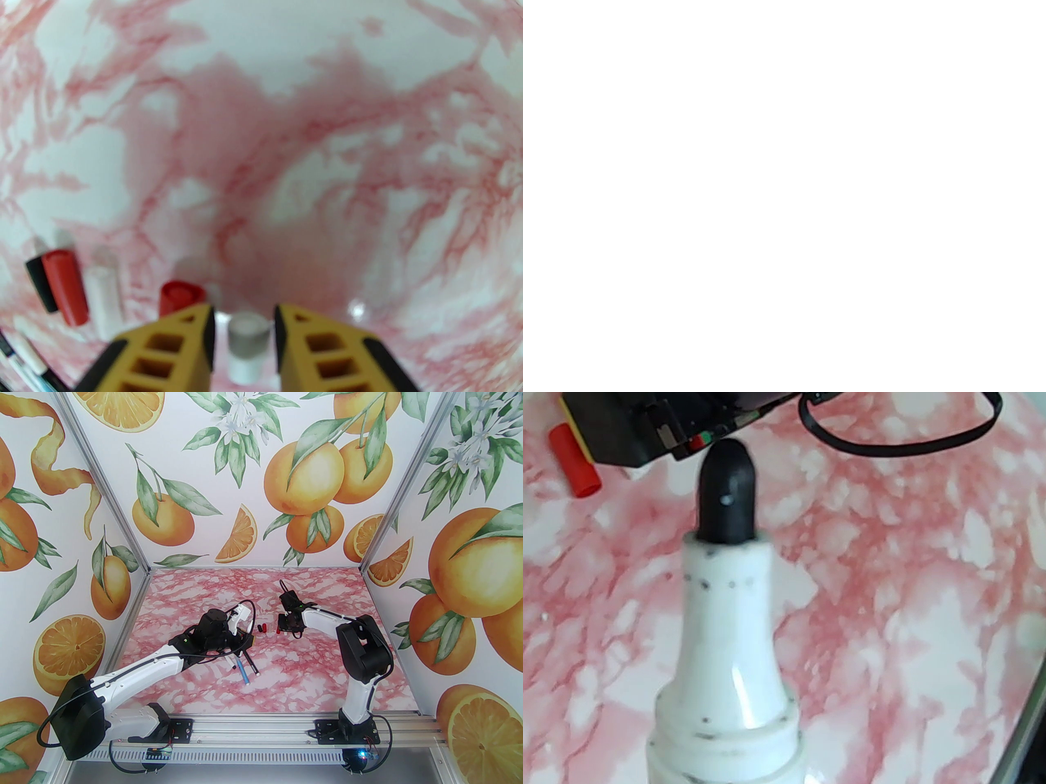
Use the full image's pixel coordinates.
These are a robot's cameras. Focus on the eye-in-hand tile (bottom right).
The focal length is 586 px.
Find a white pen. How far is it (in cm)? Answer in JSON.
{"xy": [723, 695], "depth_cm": 4.7}
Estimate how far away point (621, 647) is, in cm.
26.8
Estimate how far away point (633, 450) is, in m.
0.242
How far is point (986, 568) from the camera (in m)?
0.406
